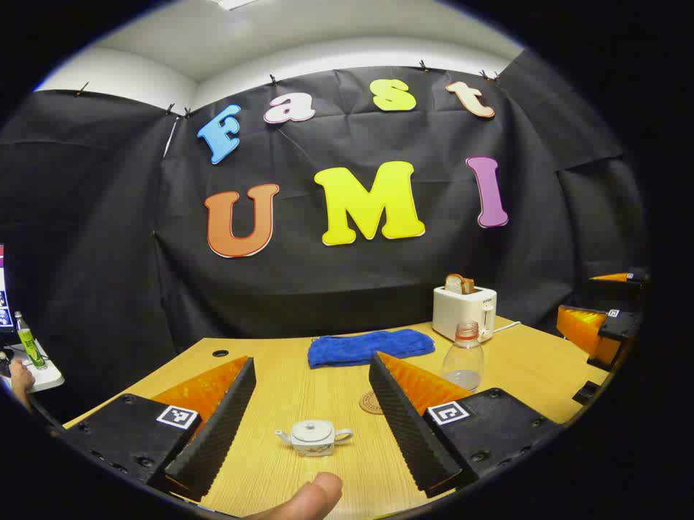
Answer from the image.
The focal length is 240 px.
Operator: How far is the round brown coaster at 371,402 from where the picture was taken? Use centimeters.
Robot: 35.9 cm
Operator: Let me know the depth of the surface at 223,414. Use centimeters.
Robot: 6.7 cm
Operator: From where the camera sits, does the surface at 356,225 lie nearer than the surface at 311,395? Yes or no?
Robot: No
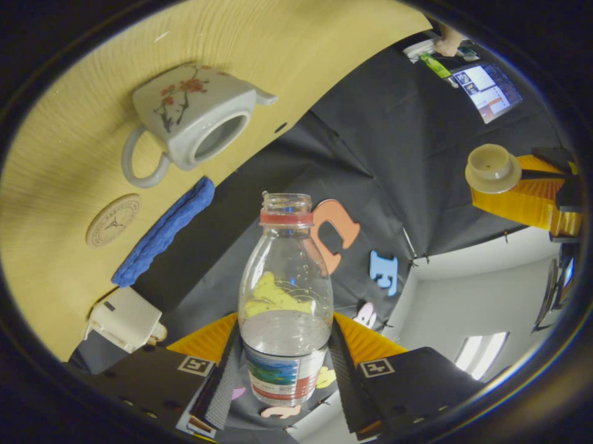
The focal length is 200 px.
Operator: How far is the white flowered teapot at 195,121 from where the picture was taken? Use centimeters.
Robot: 7.8 cm
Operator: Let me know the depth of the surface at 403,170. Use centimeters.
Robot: 101.8 cm
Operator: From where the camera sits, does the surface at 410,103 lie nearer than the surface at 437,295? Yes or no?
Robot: Yes
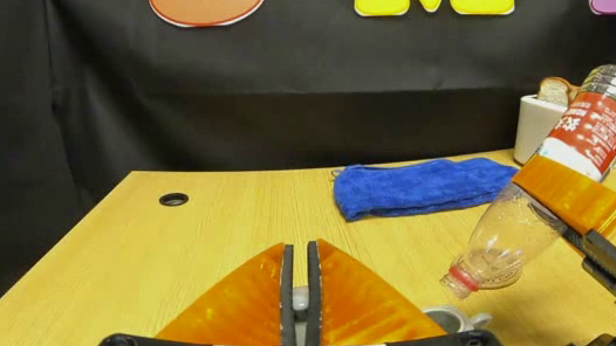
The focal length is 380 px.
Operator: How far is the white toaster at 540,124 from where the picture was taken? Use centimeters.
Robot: 60.4 cm
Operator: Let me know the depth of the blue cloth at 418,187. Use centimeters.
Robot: 59.2 cm
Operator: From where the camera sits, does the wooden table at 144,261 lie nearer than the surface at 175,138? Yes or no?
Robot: Yes
